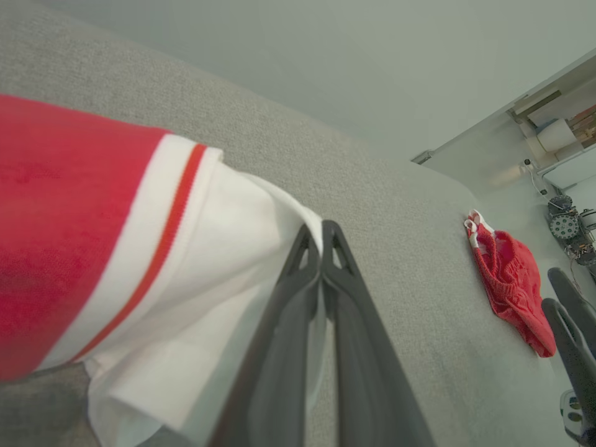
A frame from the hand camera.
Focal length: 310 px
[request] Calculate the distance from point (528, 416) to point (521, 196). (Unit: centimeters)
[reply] Approximately 310.3cm.
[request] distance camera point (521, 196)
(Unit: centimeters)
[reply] Approximately 275.9cm.
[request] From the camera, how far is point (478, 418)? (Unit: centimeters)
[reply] Approximately 25.9cm.
